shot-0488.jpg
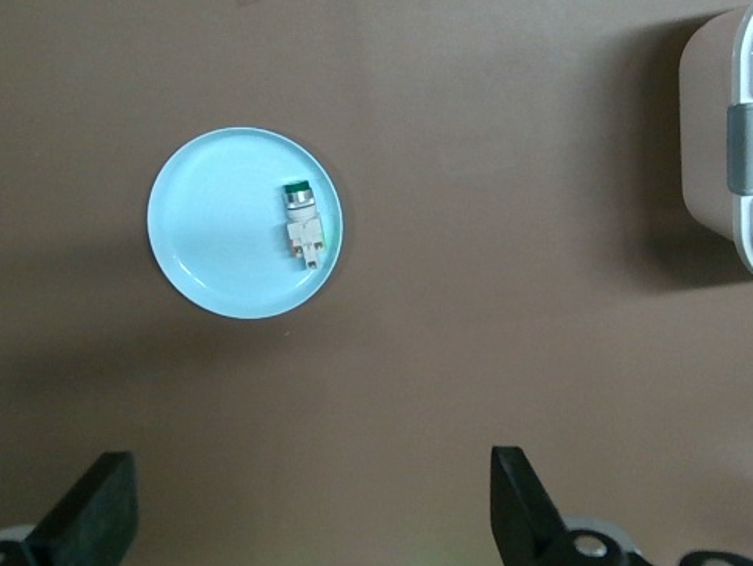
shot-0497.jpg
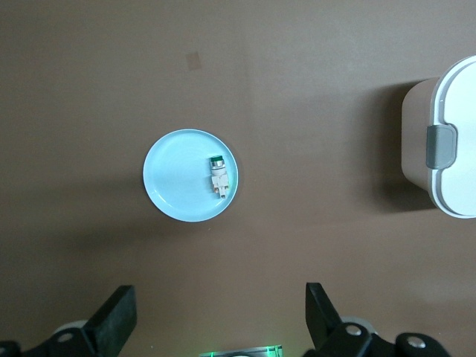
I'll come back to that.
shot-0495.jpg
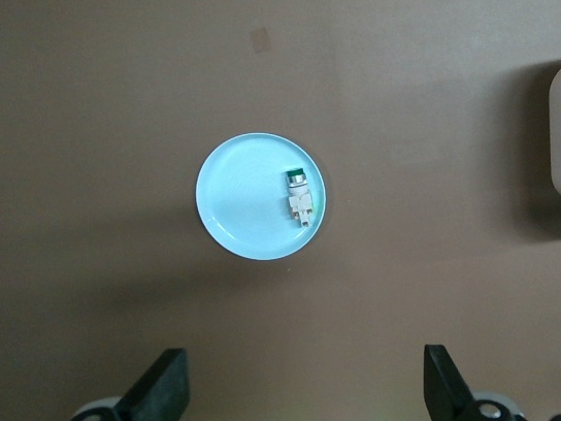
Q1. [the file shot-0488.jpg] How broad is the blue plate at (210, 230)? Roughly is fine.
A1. roughly 0.19 m

